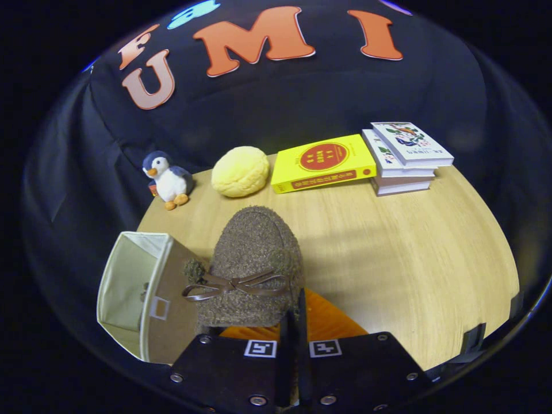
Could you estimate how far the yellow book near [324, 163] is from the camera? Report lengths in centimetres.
45.8 centimetres
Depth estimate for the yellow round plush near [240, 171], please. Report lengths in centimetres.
46.9 centimetres
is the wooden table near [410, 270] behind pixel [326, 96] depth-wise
Nope
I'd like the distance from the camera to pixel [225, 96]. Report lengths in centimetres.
53.9 centimetres
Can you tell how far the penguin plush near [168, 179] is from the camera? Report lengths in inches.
21.9 inches
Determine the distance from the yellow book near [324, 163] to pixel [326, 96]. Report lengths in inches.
11.3 inches
